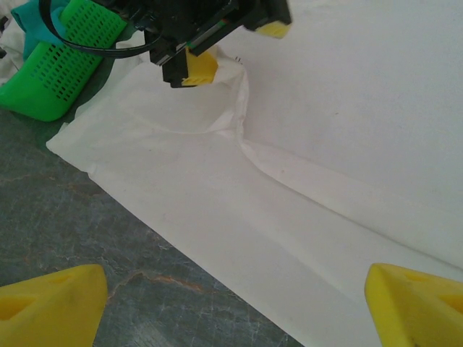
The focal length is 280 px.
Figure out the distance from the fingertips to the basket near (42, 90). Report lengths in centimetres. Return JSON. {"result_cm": 41.7}
